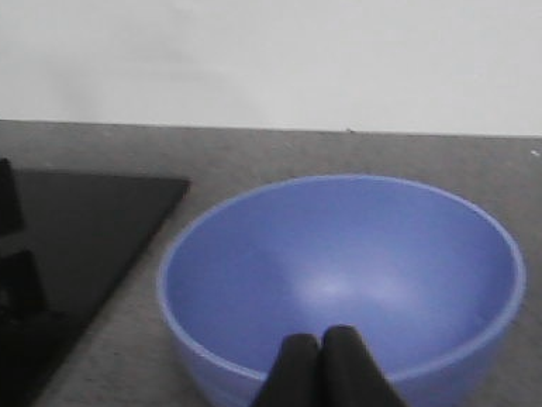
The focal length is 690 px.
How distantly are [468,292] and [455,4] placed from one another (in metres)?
0.274

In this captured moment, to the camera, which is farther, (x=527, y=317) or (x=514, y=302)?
(x=527, y=317)

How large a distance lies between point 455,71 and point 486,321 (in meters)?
0.292

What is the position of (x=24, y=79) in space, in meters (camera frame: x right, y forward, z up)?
(-0.213, 0.618, 0.108)

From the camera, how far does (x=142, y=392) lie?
33.3 cm

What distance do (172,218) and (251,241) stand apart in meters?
0.140

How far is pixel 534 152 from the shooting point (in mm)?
515

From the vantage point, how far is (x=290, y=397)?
0.090m

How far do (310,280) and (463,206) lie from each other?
0.295ft

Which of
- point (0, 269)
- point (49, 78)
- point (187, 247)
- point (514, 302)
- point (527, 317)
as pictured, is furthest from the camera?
point (49, 78)

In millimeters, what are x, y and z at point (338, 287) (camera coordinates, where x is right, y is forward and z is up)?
(35, 359, -44)

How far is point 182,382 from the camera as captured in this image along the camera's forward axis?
0.335m

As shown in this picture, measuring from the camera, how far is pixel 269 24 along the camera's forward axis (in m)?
0.545

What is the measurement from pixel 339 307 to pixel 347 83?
0.832ft

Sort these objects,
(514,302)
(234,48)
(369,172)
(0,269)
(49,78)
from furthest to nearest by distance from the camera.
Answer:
(49,78) > (234,48) > (369,172) > (0,269) > (514,302)

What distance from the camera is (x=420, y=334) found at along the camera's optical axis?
32.9cm

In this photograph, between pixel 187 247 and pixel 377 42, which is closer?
pixel 187 247

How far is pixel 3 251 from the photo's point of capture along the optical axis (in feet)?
1.449

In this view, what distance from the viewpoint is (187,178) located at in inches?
20.41

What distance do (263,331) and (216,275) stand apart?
0.126ft

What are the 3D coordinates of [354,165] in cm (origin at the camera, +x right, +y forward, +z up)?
(6.3, 51.7, 2.9)

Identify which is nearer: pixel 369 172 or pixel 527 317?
pixel 527 317

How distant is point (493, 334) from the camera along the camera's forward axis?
234 mm
